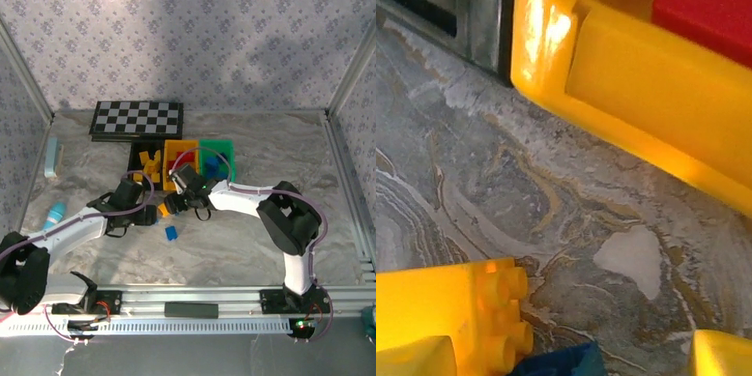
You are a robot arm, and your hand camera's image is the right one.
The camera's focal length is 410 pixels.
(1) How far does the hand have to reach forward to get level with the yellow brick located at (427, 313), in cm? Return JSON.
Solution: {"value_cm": 0.8}
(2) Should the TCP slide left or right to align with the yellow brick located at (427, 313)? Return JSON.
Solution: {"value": "left"}
